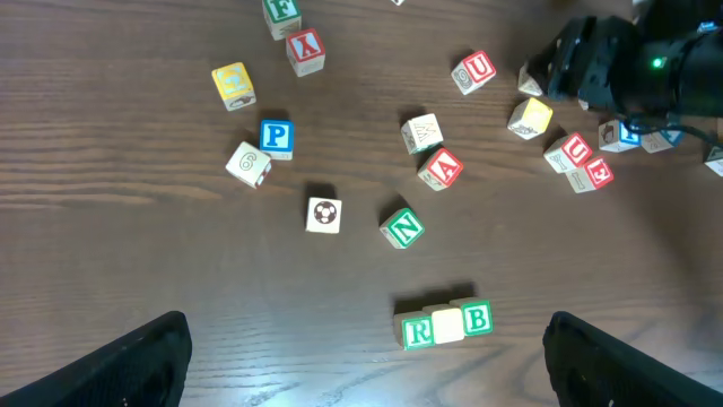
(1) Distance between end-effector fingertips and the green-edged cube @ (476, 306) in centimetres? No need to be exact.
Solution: 29 cm
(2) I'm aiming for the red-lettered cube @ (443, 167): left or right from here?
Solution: Right
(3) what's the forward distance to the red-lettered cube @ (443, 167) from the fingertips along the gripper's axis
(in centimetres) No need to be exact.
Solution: 28 cm
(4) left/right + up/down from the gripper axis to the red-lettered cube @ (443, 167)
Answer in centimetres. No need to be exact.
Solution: Right by 8 cm, then down by 6 cm
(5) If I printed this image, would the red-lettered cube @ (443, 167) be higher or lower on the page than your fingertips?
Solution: Higher
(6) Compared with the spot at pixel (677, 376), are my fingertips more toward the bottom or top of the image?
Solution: Top
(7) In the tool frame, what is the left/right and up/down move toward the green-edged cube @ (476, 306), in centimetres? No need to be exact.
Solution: Right by 11 cm, then down by 17 cm
